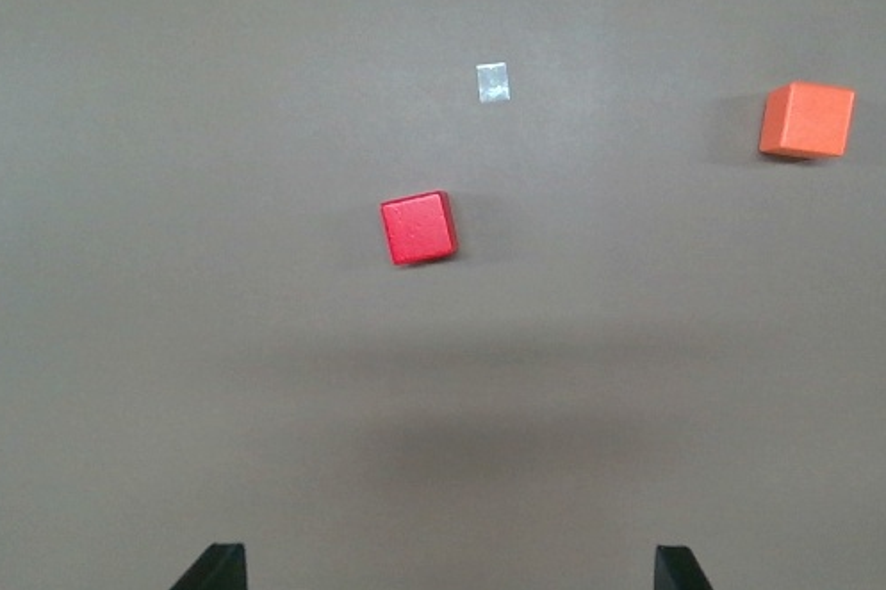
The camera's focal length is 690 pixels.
Operator: Is the red block located at (416, 221)'s width bigger than 4 inches?
Robot: No
Operator: What's the z-distance of the red block located at (416, 221) from the camera?
Robot: 20.8 inches
